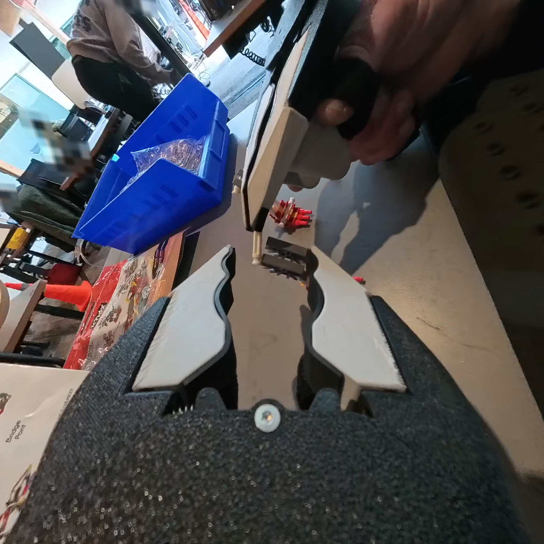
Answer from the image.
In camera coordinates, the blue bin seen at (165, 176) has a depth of 30 cm.
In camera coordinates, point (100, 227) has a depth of 39 cm.
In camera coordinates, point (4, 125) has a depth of 464 cm.
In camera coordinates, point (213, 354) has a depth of 7 cm.
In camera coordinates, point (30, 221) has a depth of 277 cm.
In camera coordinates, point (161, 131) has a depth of 44 cm.
